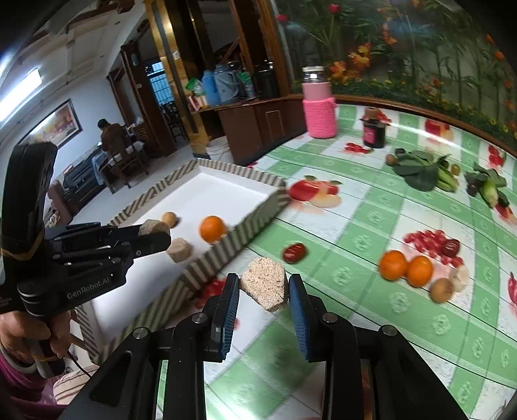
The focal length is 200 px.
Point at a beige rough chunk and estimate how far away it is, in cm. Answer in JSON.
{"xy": [264, 280], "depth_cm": 11.6}
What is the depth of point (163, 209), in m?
0.332
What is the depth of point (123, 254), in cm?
12.1
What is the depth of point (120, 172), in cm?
252.7
